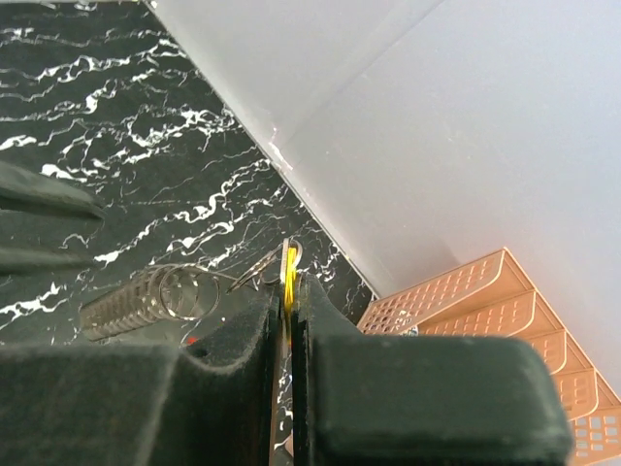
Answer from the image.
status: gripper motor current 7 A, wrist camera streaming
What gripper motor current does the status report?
7 A
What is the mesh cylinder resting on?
the black marble-look surface
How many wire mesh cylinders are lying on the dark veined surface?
one
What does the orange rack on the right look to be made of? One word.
plastic
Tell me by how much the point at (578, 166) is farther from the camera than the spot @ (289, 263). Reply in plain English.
With the spot @ (289, 263) set to zero depth, the point at (578, 166) sits at 39.9 centimeters.
